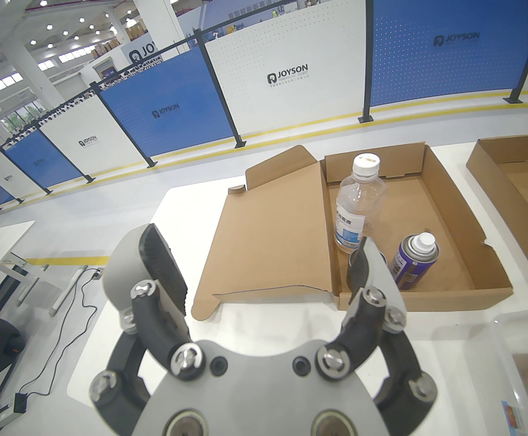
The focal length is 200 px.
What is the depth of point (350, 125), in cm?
204.8
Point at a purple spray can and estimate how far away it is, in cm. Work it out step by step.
Pixel: (413, 259)
Edges: (398, 247), (426, 271)
Span in pixels = sqrt((426 - 398)**2 + (271 - 247)**2) = 37 px
Actual span ~ 4.5 cm
Distance from the camera = focal length * actual span / span in pixels = 200 * 4.5 / 37 = 24.3 cm
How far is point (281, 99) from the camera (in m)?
2.081
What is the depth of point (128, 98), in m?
2.235
